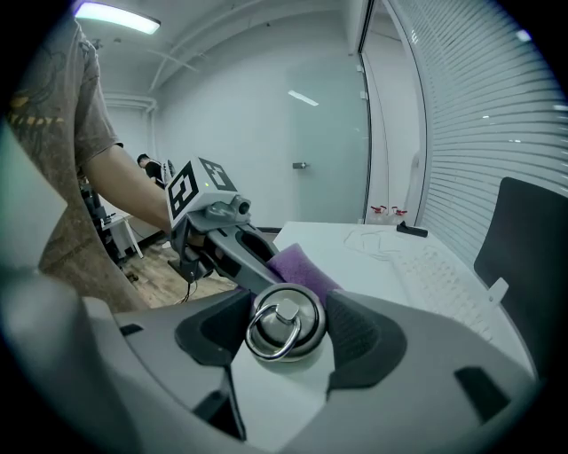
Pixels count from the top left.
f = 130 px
Q1. The spot at (178, 203) is less than 6.9 cm from camera, true? (Y/N)
A1. N.

Q2. Please verify whether the lens is less than 470 cm from the spot at (284, 202). (Y/N)
A2. Y.

Q3. What's the depth to the spot at (278, 181)? Roughly is fine.
A3. ~179 cm.

